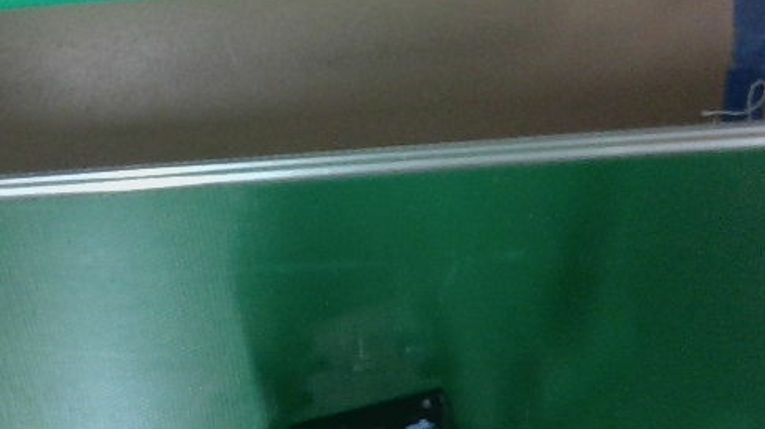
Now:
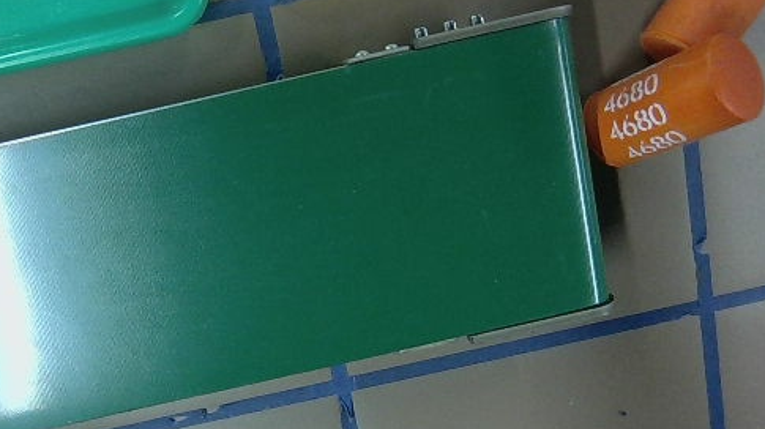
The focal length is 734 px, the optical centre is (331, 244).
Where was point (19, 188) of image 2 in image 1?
[182, 293]
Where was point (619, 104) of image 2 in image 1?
out of view
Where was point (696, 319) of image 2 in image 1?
out of view
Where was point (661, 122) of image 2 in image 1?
out of view
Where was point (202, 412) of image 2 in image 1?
out of view
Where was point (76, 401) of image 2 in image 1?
out of view
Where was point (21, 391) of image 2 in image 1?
out of view
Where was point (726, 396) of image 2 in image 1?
out of view
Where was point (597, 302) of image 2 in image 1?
out of view
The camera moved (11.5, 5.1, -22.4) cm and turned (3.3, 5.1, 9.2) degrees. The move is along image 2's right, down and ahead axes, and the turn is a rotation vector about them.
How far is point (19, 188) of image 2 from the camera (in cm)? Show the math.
In image 1: (182, 293)
Lens distortion: small
Without the rotation = (182, 293) rotated by (-3.3, -5.1, -9.2) degrees = (125, 366)
Disparity in y = 366 - 188 = 178 px
Pixels from centre = 366 - 244 = 122 px
Depth = (focal length * move down - pixels from centre * move ahead) / disparity = (734 * 5.1 - 122 * (-22.4)) / 178 = (3743.4 - (-2732.8)) / 178 = 6476.2 / 178 = 36.4 cm
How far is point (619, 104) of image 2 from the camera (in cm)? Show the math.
In image 1: out of view, so can't triangulate
Estimated depth ≈ 40.0 cm
